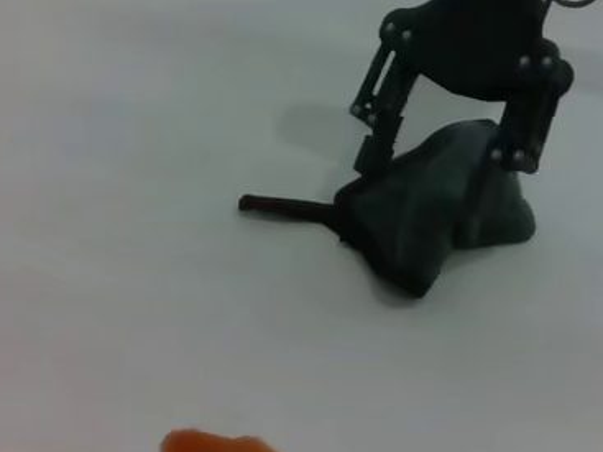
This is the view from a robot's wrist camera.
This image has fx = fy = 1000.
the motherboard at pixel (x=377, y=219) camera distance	Not found.
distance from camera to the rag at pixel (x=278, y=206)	49.2 cm.
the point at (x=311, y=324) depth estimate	42.6 cm.
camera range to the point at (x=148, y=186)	51.2 cm.
